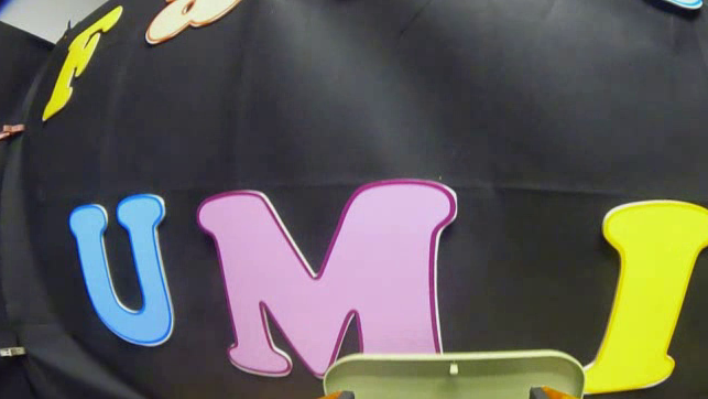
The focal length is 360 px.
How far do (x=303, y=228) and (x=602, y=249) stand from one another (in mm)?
346

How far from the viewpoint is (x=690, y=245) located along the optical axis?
0.857ft

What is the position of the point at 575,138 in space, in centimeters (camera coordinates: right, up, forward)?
(22.9, 8.2, 31.8)

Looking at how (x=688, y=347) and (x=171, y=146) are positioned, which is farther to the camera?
(x=171, y=146)

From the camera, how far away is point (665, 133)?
0.279 metres

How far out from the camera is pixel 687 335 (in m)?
0.262

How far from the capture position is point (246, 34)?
0.460m

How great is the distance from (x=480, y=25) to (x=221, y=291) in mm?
520

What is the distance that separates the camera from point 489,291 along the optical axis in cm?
35.3

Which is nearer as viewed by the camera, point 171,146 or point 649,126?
point 649,126

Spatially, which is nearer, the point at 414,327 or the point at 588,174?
the point at 588,174

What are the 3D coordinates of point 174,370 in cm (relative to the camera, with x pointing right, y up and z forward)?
(-37.6, -34.7, 54.8)

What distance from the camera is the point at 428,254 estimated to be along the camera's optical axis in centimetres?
37.3

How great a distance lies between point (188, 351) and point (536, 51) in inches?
28.33

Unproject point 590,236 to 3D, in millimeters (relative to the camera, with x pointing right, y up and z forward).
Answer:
(248, -39, 311)

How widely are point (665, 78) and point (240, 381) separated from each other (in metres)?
0.795

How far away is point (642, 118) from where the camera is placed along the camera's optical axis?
290 mm

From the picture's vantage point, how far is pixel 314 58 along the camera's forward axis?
1.391ft

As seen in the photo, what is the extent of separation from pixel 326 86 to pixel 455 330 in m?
0.364

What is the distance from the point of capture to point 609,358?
0.302 meters

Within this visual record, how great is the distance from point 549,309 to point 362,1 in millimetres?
500
